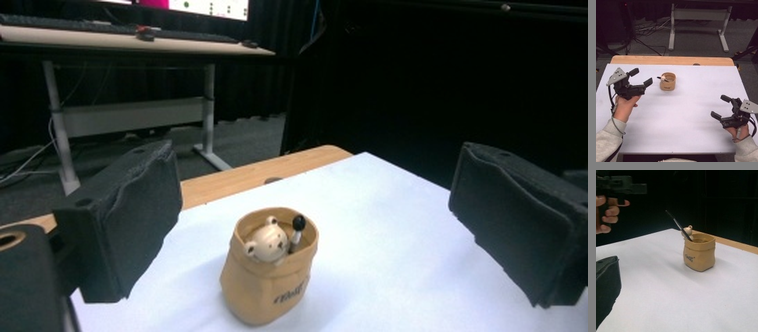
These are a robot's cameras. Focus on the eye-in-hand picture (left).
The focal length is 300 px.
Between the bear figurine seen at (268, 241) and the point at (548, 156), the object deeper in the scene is the point at (548, 156).
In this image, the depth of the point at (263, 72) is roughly 254.3 cm.
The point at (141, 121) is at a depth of 165.3 cm.
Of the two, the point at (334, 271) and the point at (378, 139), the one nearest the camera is the point at (334, 271).
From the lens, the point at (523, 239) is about 7.1 cm away.
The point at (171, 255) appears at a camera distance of 32.8 cm.
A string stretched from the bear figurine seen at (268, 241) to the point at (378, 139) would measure 124.3 cm.
